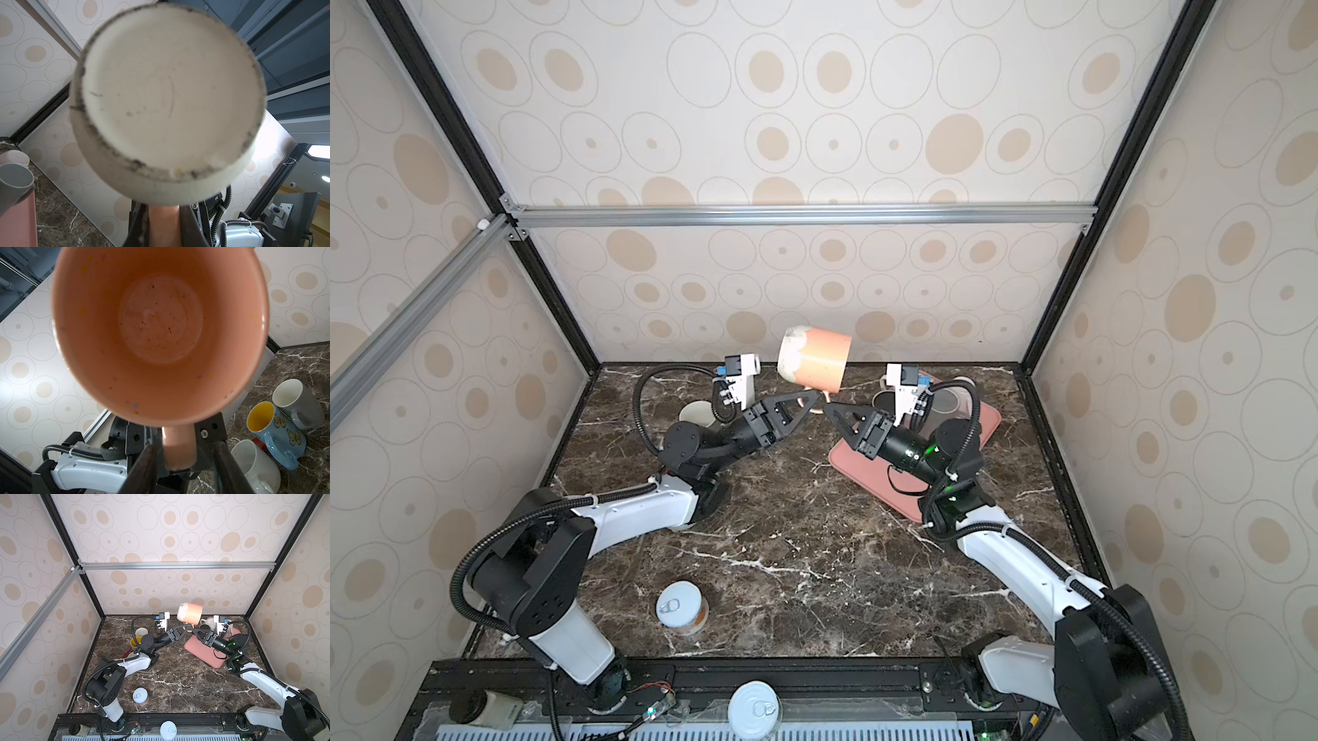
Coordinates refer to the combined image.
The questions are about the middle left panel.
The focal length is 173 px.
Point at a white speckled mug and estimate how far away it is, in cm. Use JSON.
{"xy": [256, 466], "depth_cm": 37.8}
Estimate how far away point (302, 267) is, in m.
0.487
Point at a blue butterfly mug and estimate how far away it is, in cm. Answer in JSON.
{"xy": [278, 432], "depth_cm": 38.8}
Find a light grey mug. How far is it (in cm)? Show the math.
Pixel: (297, 403)
Opposite edges: (289, 416), (311, 393)
Span in pixels = √((311 − 289)² + (416 − 393)²) = 32 px
Real span ≈ 7.4 cm
Depth = focal length × real span ÷ span in pixels = 173 × 7.4 ÷ 32 = 40.0 cm
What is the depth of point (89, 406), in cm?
69.7
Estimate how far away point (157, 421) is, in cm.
7.6
